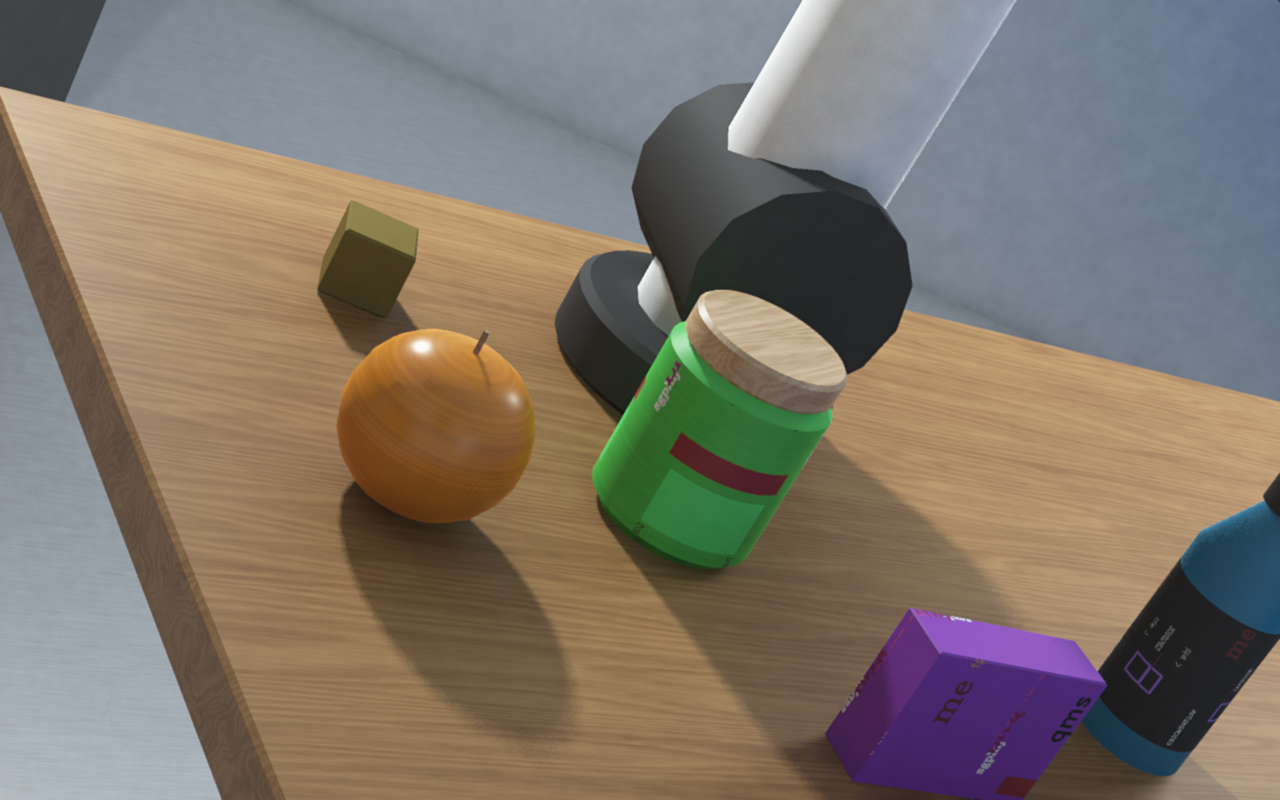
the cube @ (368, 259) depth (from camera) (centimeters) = 93.9
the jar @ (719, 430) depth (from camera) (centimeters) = 86.1
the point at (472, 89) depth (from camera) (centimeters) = 395.1
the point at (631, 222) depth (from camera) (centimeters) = 377.1
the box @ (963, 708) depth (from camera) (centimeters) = 81.4
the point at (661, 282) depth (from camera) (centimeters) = 100.6
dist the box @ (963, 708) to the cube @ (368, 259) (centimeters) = 33.0
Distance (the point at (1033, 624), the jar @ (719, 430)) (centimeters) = 24.0
